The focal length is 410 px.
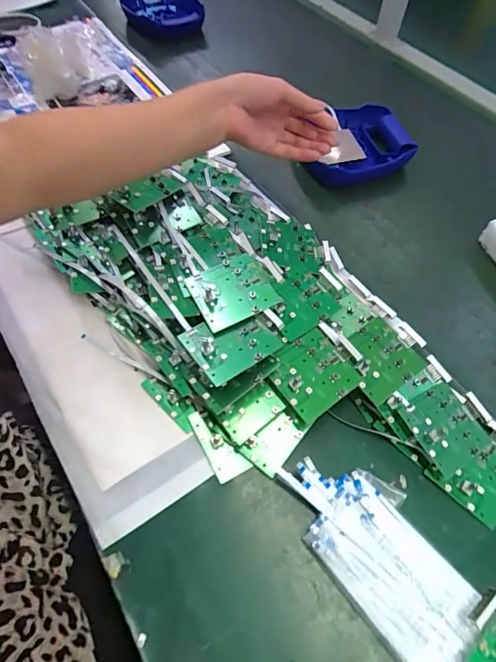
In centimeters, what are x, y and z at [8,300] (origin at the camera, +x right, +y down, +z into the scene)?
(-29.3, -3.7, 50.5)

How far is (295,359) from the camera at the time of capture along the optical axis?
17.01 inches

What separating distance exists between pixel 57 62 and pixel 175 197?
1.527ft

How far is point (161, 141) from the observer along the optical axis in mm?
411

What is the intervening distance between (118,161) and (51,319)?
203mm

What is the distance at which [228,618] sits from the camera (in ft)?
1.122

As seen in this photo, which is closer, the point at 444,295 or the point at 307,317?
the point at 307,317

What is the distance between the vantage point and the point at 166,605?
0.344m

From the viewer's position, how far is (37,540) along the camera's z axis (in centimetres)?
39.8

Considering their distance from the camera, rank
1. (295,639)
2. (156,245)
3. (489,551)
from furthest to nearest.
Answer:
(156,245)
(489,551)
(295,639)

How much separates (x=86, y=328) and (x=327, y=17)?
1.124 meters

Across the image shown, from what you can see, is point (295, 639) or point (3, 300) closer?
point (295, 639)

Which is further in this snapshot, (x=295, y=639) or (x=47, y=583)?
(x=47, y=583)

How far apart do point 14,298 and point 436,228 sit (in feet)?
1.948

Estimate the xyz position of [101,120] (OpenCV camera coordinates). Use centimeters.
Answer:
(-14.3, -20.5, 40.3)

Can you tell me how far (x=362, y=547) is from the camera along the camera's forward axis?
1.200 ft

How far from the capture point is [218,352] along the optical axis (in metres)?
0.409

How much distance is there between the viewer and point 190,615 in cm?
34.2

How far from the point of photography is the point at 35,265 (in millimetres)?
538

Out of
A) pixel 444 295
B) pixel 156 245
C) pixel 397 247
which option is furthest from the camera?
pixel 397 247

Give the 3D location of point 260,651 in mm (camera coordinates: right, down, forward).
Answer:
(10, 256, 330)

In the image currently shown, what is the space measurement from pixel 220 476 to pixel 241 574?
8.5 cm

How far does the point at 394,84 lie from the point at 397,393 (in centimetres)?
100.3
